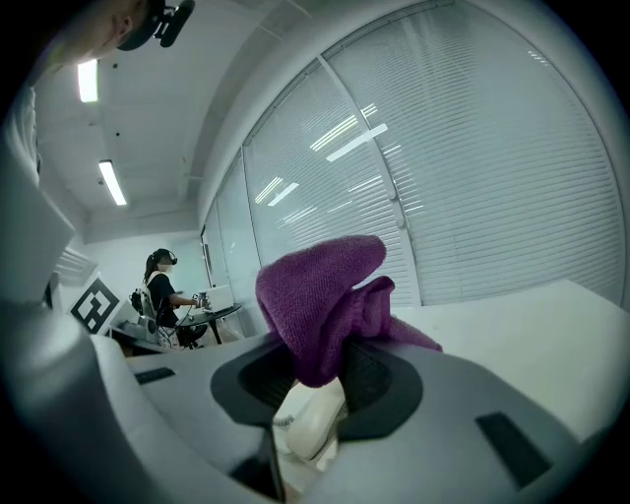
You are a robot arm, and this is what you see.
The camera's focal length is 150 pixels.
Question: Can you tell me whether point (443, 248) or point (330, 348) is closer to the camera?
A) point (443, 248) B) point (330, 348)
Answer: B

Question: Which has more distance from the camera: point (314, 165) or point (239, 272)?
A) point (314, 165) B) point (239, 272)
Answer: B

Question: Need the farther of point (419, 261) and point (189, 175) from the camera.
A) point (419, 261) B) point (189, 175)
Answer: B

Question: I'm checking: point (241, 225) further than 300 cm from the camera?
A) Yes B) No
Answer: B

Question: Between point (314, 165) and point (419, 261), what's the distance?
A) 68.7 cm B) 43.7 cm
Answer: A

